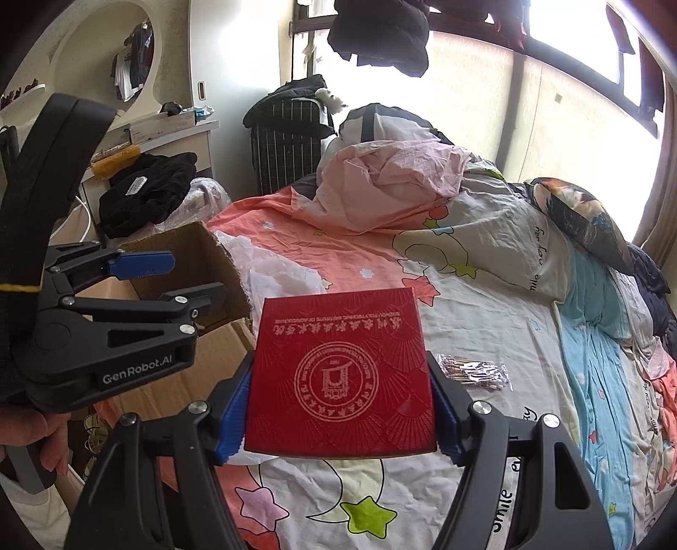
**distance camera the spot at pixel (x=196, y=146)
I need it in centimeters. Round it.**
It's 63 cm away.

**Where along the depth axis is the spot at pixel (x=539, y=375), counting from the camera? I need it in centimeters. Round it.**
It's roughly 35 cm from the lens.

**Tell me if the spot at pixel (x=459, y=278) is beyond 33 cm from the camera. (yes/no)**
Yes.

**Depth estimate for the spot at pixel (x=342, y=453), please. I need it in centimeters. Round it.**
Approximately 7 cm.

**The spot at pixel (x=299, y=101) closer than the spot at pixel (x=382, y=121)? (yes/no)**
No.

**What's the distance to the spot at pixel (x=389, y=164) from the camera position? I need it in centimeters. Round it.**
Looks like 55 cm.

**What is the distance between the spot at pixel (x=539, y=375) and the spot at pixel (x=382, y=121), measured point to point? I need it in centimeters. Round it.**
Straight line: 70 cm.

